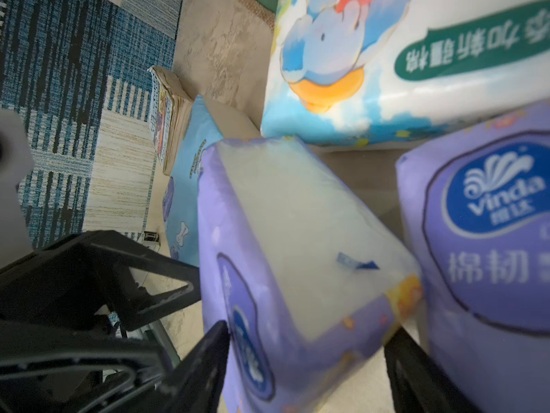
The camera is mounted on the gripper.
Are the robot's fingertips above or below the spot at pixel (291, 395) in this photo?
Above.

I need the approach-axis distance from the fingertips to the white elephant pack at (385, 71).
3.7 cm.

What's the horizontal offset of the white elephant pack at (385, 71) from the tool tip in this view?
2.9 cm to the right.

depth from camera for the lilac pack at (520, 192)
5.8 cm.

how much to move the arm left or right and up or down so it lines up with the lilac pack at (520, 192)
5.3 cm to the right, then 6.4 cm up.

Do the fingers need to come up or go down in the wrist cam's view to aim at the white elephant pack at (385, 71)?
Up.

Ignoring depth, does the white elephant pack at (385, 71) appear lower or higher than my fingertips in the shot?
Higher.

